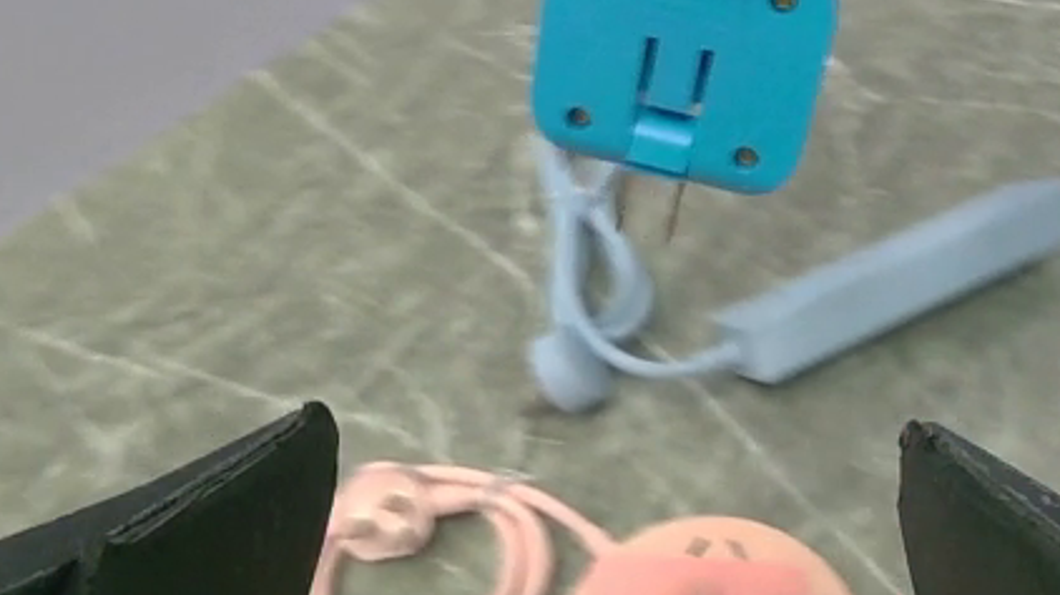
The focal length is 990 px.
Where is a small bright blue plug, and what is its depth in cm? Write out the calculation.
Location: (681, 64)
Edge pixels: (542, 15), (819, 87)
Span in the image = sqrt((819 - 542)**2 + (87 - 15)**2) = 286 px
Physical span ~ 6.3 cm
Depth = focal length * physical span / span in the image = 990 * 6.3 / 286 = 21.8 cm
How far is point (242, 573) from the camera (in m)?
0.12
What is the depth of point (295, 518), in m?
0.14
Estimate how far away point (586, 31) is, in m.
0.22
